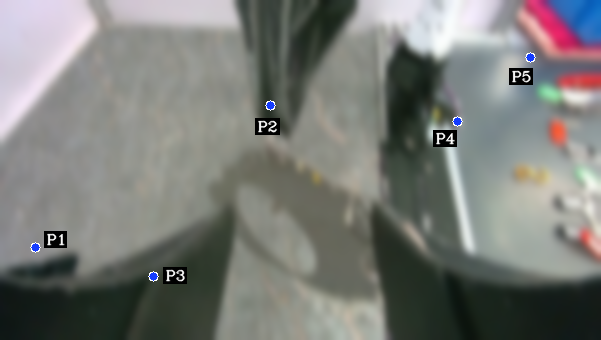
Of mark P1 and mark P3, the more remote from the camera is mark P1.
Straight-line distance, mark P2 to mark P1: 53.4 centimetres.
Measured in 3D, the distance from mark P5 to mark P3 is 87.1 centimetres.
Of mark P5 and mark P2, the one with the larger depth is mark P5.
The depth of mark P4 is 58.1 centimetres.
